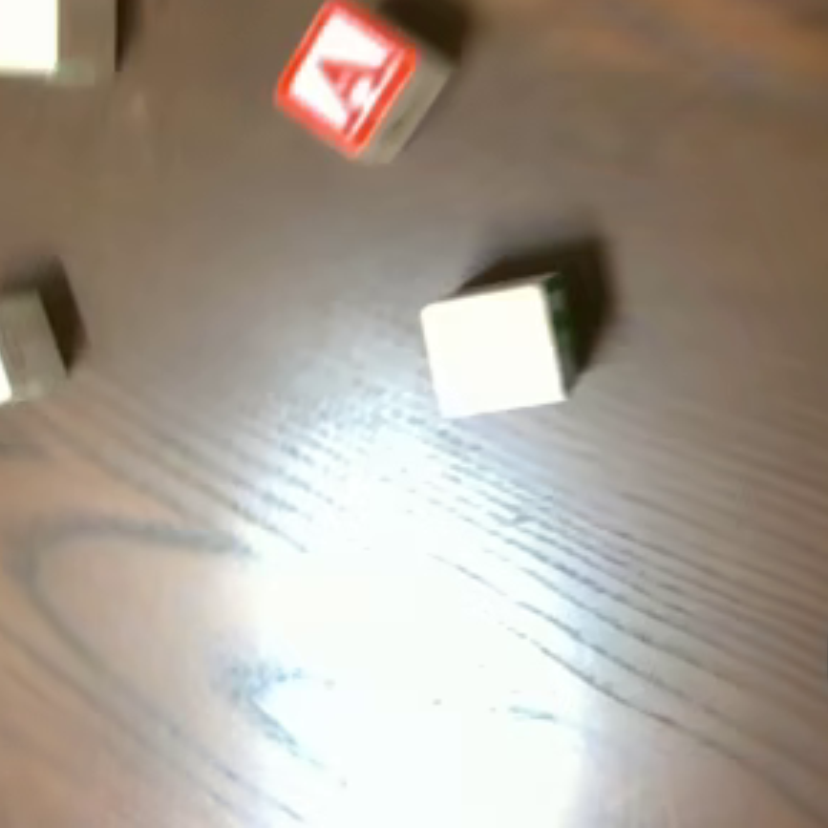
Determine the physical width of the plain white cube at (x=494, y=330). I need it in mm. 35 mm, roughly.
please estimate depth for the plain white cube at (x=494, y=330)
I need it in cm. It's roughly 23.3 cm from the lens.
